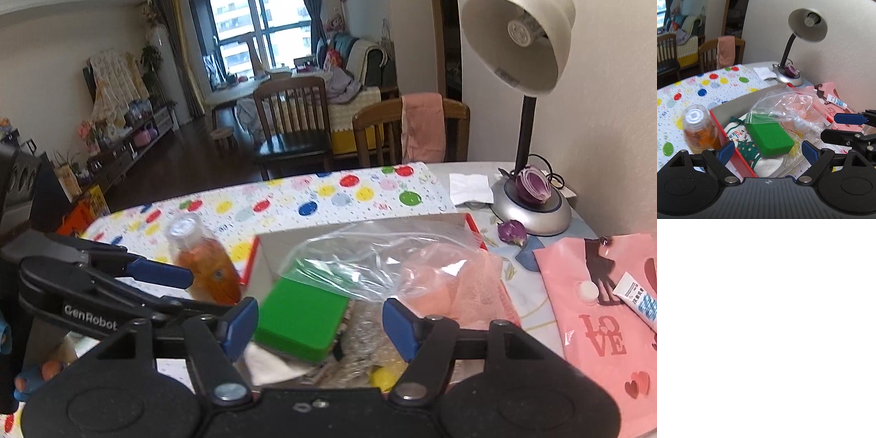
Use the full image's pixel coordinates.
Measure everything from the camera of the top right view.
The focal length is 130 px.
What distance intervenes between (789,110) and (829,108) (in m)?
0.350

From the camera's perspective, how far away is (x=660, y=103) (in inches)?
14.44

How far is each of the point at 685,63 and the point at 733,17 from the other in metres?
2.849

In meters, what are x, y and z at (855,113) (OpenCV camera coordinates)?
(0.532, 0.019, 0.616)

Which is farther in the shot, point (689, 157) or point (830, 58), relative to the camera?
point (830, 58)

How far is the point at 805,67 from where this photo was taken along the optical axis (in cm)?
74.7

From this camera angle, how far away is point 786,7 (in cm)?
62.1

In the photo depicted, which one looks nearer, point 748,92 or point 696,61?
point 748,92

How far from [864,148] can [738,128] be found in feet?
0.922

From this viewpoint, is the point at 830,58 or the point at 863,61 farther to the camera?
the point at 830,58

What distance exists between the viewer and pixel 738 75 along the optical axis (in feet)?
1.931

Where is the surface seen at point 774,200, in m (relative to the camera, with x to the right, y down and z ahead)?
(0.003, 0.039, 0.045)

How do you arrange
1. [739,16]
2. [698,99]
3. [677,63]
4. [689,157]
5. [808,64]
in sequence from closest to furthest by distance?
[689,157] < [698,99] < [808,64] < [677,63] < [739,16]

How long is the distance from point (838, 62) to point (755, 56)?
68.5cm

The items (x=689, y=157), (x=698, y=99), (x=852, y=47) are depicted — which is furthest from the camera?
(x=852, y=47)

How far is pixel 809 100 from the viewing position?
12.74 inches

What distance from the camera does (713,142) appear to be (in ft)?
0.641

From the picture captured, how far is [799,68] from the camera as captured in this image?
30.74 inches

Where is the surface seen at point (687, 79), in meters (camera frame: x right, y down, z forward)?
(-0.370, -0.141, 0.493)

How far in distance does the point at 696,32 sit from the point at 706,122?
1.961 meters

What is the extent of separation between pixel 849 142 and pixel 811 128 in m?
0.182

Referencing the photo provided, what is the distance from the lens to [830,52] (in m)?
0.593

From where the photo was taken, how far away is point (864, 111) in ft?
1.851
